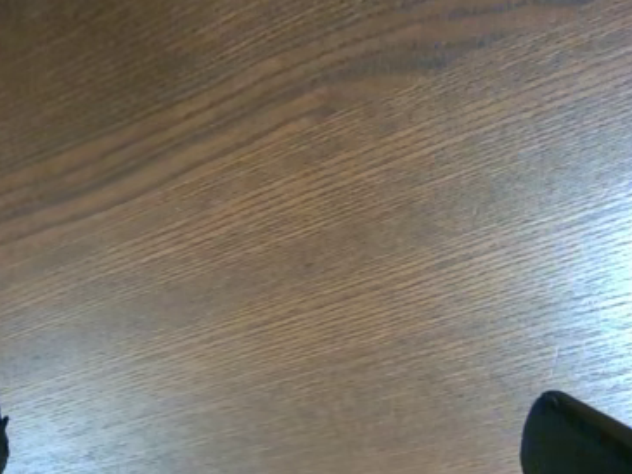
Q1. Could you estimate how far point <206, 213> is from the camera?
A1. 228 mm

Q2. Using depth, how far is point <485, 324> from point <206, 213>?
A2. 122 mm

Q3. Could you check if point <383, 358> is closer to the camera than 500 mm? (Y/N)
A3. Y

Q4. Camera distance of point <206, 450>?
A4. 268 mm

Q5. Estimate, in the real 3D scene, the distance from point <456, 83> to point <383, 358>.
A5. 116 mm

Q6. Can you estimate how far point <499, 471> is from point <73, 61>?
A6. 250 mm

Q7. Looking at this photo, what's the depth of point <499, 471>?
A7. 258 mm

